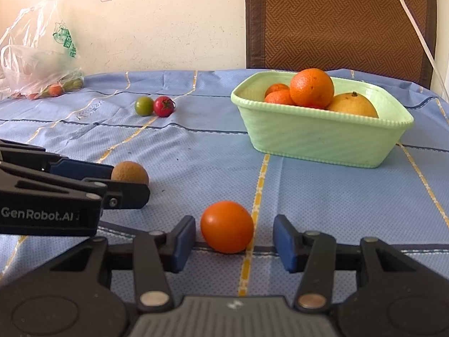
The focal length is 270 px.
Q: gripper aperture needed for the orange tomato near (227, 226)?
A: 2.8 centimetres
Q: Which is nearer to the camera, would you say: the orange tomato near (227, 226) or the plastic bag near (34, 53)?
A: the orange tomato
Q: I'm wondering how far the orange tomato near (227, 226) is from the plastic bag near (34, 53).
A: 61.8 centimetres
